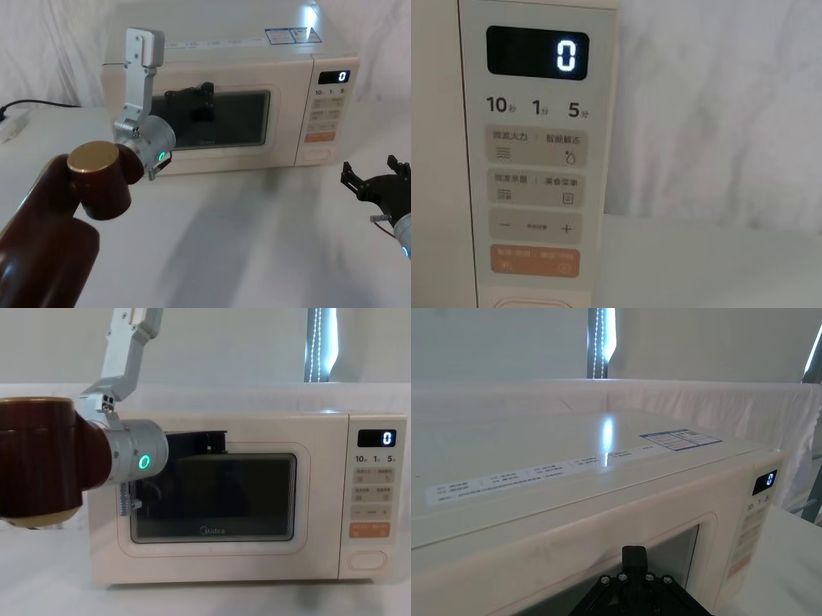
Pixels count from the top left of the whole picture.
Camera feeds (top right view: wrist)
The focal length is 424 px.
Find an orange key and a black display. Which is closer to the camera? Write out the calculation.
Orange key: pixel (533, 263), depth ≈ 31.5 cm
Black display: pixel (536, 54), depth ≈ 24.3 cm
Compare the depths: 24.3 < 31.5
Closer to the camera: black display
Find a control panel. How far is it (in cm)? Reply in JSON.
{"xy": [535, 172], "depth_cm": 27.9}
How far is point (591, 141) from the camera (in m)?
0.27
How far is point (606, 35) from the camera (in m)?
0.24
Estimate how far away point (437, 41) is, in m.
0.24
